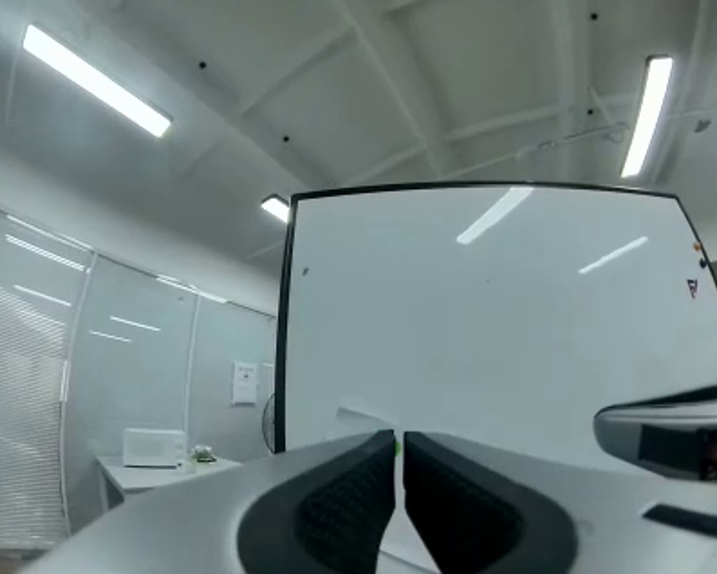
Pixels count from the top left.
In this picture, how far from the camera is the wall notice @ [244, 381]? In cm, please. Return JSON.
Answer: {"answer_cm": 313.8}
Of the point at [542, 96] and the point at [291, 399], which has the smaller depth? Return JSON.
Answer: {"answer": "point at [291, 399]"}
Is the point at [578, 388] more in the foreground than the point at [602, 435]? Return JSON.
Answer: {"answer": false}
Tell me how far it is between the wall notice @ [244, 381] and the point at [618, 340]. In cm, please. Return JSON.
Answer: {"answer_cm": 349.7}
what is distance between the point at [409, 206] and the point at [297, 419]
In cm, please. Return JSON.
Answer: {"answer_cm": 50.7}
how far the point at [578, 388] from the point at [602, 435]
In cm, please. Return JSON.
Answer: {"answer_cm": 43.5}
